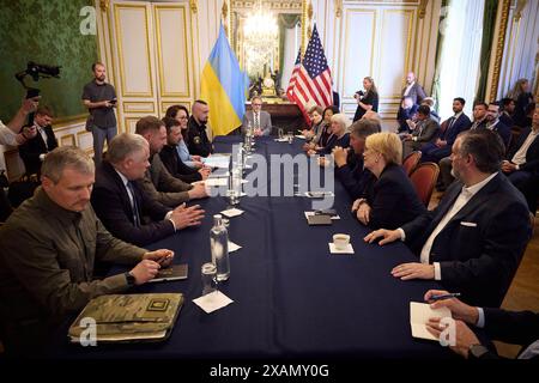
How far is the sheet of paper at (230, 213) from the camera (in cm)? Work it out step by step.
Opposite edges: (222, 215), (243, 210)
Actual size ≈ 13.5 cm
Apparent size = √((243 − 222)² + (215 − 210)²) = 22 px
Focal length ≈ 380 px
Depth = focal length × actual size / apparent size = 380 × 13.5 / 22 = 233.2 cm
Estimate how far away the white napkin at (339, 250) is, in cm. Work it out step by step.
Opposite edges: (328, 248), (353, 248)
Actual size ≈ 11.9 cm
Apparent size = 353 − 328 = 25 px
Depth = focal length × actual size / apparent size = 380 × 11.9 / 25 = 180.9 cm
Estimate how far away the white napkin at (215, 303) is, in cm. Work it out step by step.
Opposite edges: (192, 301), (233, 301)
Actual size ≈ 15.0 cm
Apparent size = 233 − 192 = 41 px
Depth = focal length × actual size / apparent size = 380 × 15.0 / 41 = 139.0 cm
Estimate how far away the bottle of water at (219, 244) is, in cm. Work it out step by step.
Opposite edges: (218, 214), (221, 281)
Actual size ≈ 28.9 cm
Apparent size = √((221 − 218)² + (281 − 214)²) = 67 px
Depth = focal length × actual size / apparent size = 380 × 28.9 / 67 = 163.9 cm
